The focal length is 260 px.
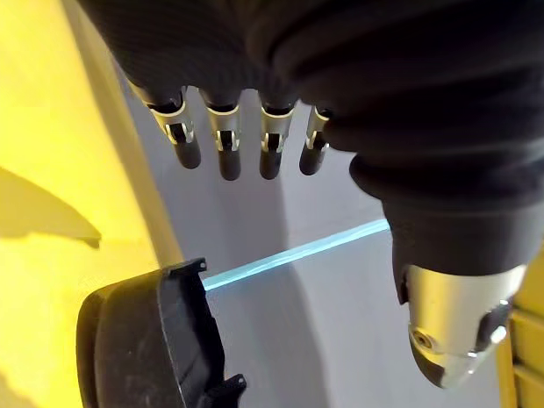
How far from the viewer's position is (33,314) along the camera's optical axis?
124mm

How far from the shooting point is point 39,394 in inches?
4.41

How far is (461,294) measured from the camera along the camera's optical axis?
0.229ft

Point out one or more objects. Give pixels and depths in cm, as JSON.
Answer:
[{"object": "dark ribbed cover", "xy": [345, 66], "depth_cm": 5.3}]

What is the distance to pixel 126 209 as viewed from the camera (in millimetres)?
287

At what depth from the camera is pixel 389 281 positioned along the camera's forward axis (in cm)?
97.4

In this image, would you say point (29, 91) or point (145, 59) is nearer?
point (145, 59)

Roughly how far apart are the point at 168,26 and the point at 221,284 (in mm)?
814

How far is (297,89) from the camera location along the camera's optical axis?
0.067 metres

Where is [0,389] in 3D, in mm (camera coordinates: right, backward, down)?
(-102, -96, 69)

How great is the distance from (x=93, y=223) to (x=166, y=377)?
13.0 centimetres

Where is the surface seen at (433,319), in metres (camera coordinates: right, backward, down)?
(0.052, -0.082, 0.037)

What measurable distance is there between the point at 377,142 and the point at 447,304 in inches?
2.10

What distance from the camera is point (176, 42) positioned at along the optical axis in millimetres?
62

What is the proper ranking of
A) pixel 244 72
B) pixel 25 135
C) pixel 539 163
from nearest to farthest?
pixel 539 163 → pixel 244 72 → pixel 25 135

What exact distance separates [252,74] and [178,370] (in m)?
0.243

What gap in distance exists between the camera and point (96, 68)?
0.345m

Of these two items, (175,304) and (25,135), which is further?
(175,304)
